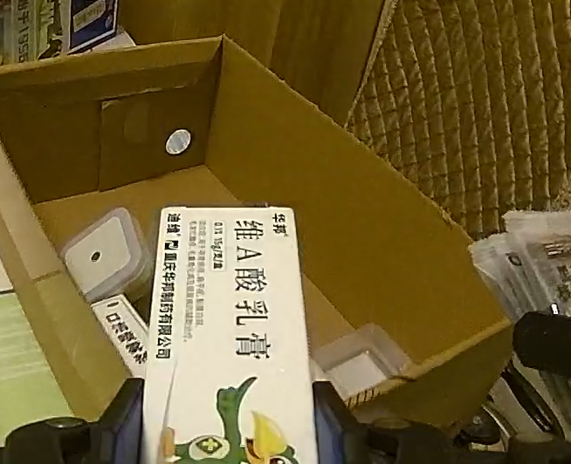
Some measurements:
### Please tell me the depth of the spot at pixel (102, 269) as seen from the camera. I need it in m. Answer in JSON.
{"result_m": 0.412}

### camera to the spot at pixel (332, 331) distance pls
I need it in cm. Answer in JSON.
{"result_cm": 47.0}

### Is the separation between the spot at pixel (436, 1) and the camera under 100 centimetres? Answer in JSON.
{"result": true}

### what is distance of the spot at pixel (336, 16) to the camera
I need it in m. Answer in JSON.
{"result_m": 1.015}

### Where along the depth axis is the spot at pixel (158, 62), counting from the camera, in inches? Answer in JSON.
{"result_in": 19.3}

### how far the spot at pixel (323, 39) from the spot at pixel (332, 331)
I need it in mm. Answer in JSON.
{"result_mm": 684}

